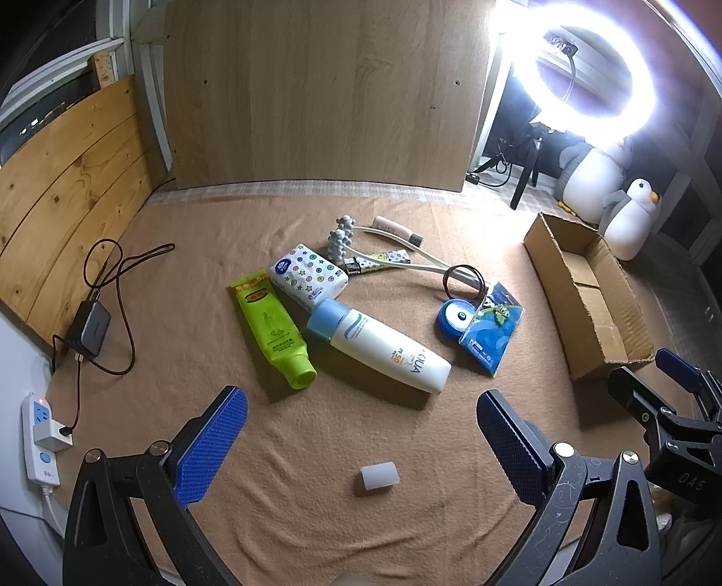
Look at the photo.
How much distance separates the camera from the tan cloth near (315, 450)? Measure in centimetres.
approximately 22.3 centimeters

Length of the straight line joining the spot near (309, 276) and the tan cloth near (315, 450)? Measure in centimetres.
approximately 17.6 centimeters

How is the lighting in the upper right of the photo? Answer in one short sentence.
A glowing ring light there is so bright that it looks washed out to white.

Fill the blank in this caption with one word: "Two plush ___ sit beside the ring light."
penguins

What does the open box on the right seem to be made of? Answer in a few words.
Brown cardboard

